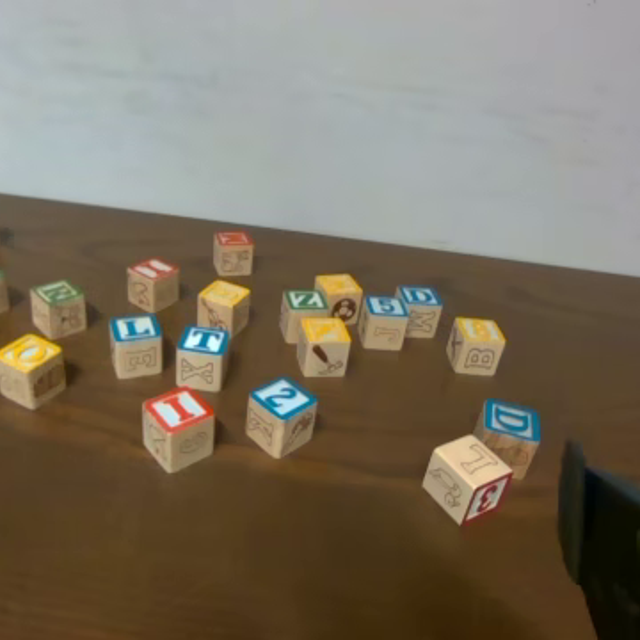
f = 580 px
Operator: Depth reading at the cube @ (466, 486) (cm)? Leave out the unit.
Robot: 29.3
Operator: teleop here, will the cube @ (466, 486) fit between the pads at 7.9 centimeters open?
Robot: yes
